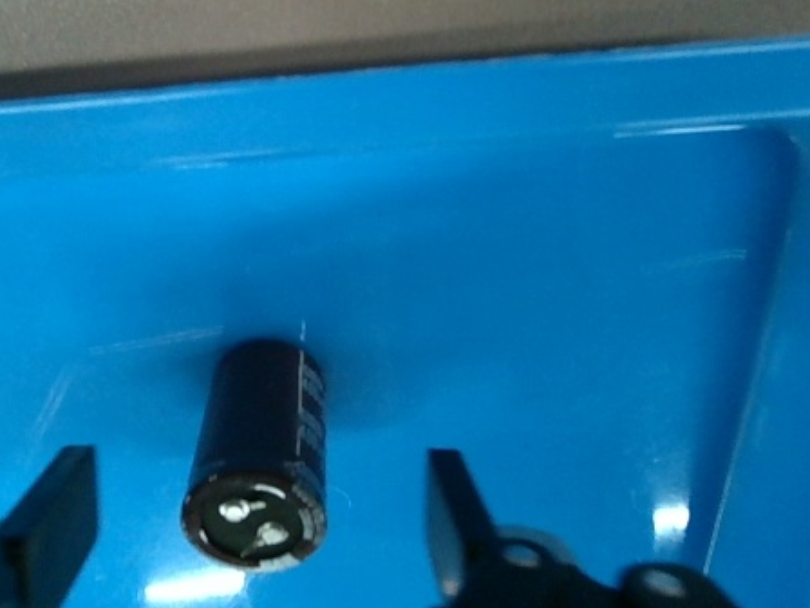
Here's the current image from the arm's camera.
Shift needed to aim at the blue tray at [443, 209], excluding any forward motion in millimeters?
right: 42, up: 68

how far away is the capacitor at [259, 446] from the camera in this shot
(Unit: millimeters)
145

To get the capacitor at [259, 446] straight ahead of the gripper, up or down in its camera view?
up

